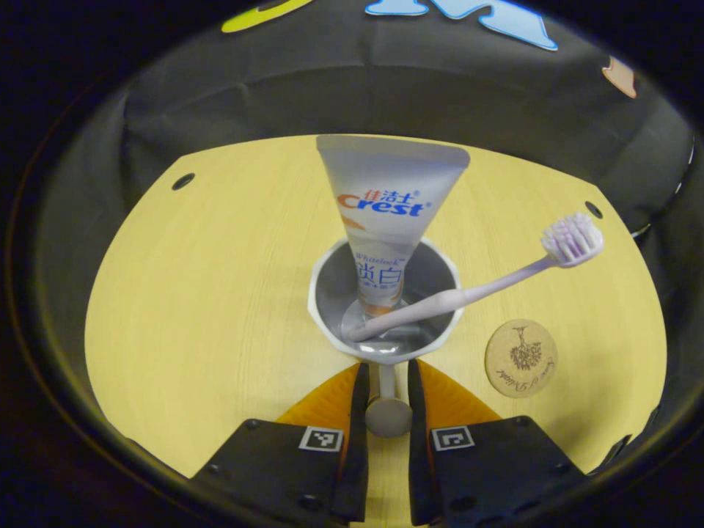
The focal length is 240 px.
the depth at the spot at pixel (462, 378)? Report lengths in inches. Digits only.

7.3

Figure out whether the spot at pixel (301, 295) or the spot at pixel (325, 413) is nearer the camera.

spot at pixel (325, 413)

Check whether the distance from the camera to the spot at pixel (281, 196) is below 30 in. Yes or no?

Yes.

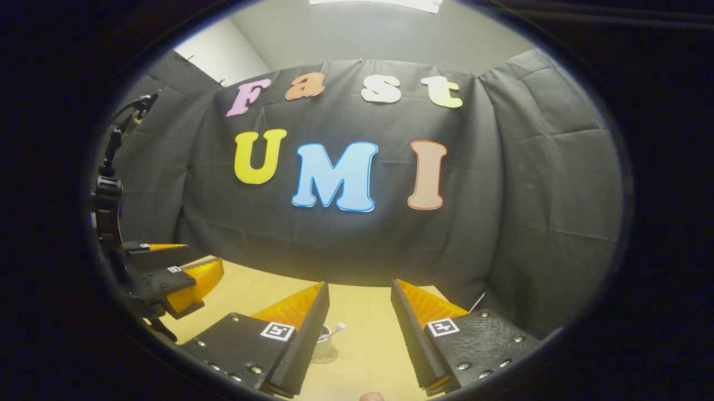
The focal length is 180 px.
the depth at the spot at pixel (275, 317)? Report lengths in inches. Digits only.

3.2

Figure out whether the spot at pixel (239, 306) or the spot at pixel (408, 255) is nearer the camera.

spot at pixel (239, 306)

Check whether the distance from the camera to the spot at pixel (501, 227) is below 10 in. Yes or no?

No.

